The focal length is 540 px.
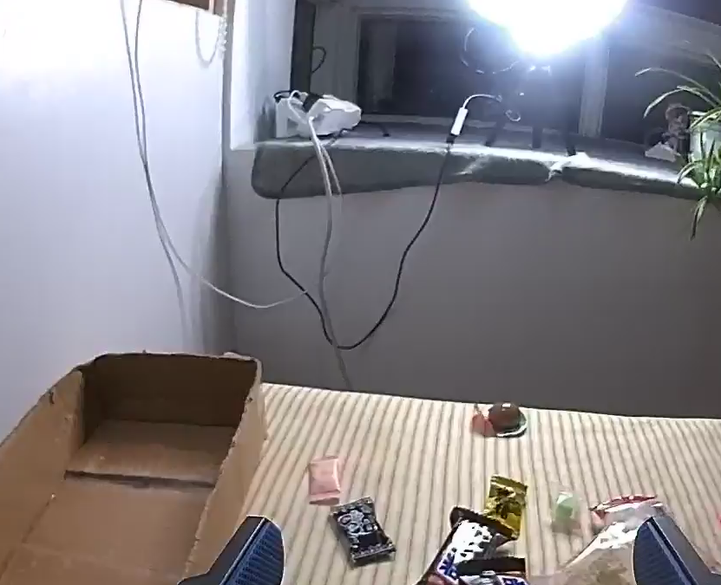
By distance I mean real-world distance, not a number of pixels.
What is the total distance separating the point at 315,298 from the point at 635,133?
1.071 meters

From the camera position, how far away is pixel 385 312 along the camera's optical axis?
786mm

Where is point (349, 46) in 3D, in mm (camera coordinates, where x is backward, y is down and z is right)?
(-1367, -680, -55)

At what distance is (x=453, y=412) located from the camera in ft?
1.440

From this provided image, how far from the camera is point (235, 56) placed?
2.346ft

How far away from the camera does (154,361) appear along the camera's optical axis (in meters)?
0.414

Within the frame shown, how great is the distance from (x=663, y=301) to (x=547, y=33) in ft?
1.508

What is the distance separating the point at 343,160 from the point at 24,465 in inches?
21.60

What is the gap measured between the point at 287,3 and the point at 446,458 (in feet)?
2.840

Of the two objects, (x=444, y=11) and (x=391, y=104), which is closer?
(x=444, y=11)

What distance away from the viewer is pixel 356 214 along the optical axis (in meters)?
0.745

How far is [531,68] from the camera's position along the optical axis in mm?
792

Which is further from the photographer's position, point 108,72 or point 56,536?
point 108,72

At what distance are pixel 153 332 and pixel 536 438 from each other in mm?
438

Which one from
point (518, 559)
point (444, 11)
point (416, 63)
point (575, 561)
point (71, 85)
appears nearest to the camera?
point (575, 561)

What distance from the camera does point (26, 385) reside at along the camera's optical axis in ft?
1.225

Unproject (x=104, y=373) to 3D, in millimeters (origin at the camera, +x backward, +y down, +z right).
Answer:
(-419, 60, -222)

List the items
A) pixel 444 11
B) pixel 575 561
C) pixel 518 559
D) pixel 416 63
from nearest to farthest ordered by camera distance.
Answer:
pixel 575 561 < pixel 518 559 < pixel 444 11 < pixel 416 63

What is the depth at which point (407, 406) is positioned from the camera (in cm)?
45.1

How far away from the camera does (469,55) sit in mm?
1397

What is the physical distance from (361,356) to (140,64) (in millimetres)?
526

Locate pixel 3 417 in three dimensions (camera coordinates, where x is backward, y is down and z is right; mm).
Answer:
(-342, 80, -284)

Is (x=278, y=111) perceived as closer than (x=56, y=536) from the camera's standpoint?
No
